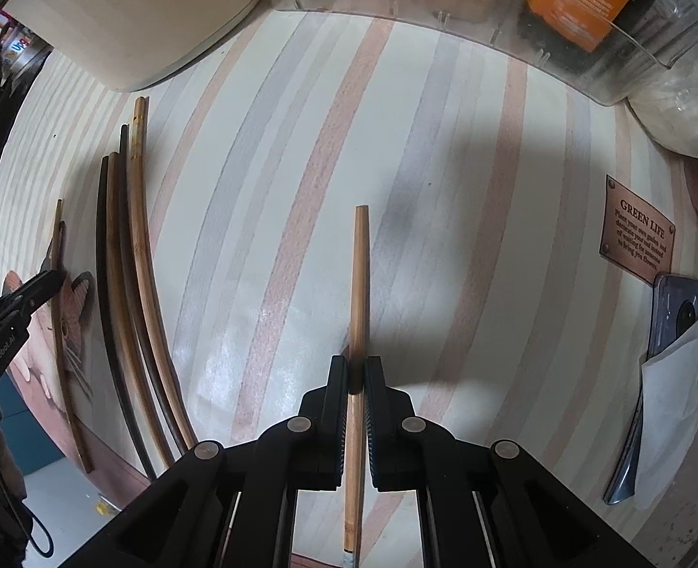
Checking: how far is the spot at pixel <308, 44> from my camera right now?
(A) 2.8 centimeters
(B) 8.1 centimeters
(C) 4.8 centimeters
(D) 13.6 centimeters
D

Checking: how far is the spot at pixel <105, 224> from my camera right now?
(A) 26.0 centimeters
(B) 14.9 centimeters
B

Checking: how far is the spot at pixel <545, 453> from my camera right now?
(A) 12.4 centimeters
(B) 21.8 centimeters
A

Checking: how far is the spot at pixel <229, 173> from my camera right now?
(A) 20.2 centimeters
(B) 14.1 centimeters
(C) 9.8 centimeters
B

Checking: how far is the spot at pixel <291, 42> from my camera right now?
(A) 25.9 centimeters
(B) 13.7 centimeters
B

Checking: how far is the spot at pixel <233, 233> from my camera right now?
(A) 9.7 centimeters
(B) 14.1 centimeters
B

